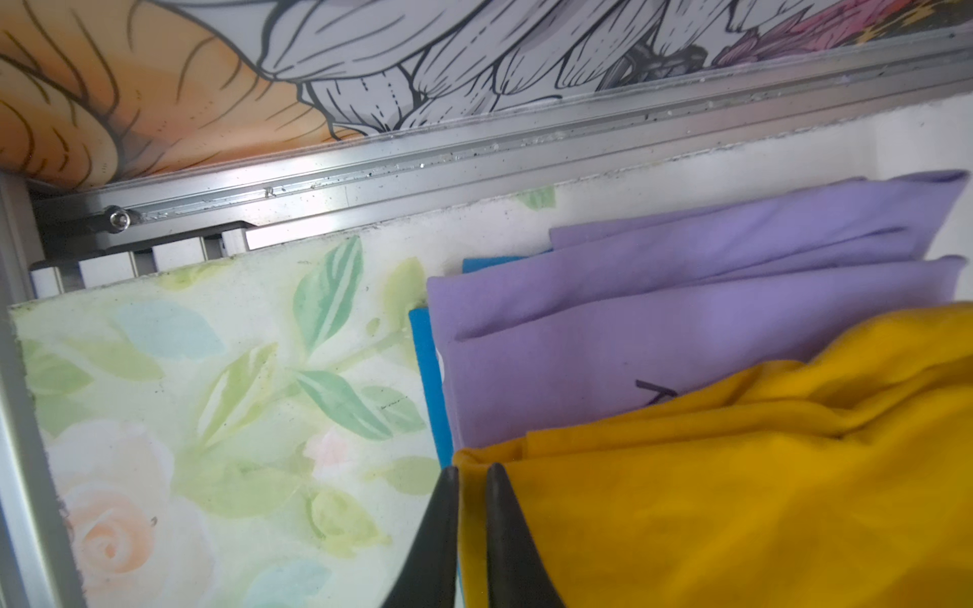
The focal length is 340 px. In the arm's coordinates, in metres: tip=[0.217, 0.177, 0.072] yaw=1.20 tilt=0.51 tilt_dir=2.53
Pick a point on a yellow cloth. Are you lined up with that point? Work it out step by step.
Yellow cloth: at (785, 488)
Going straight down, the gripper lands at: (464, 462)
Gap right in the picture ~ 0.099 m
Gap up in the picture ~ -0.007 m
Picture right, in the arm's axes = (cos(yaw), sin(yaw)) = (cos(1.20), sin(1.20)) = (0.362, 0.932)
Picture up, in the arm's axes = (-sin(yaw), cos(yaw)) = (-0.932, 0.362)
Move = gap right * picture right + gap up * picture up = 0.099 * (0.362, 0.932) + (-0.007) * (-0.932, 0.362) = (0.042, 0.090) m
New position = tip + move = (0.217, 0.177) + (0.042, 0.090) = (0.259, 0.267) m
Length of the move = sqrt(0.042**2 + 0.090**2) = 0.099 m
Lined up (within 0.02 m)? 0.099 >= 0.02, so no
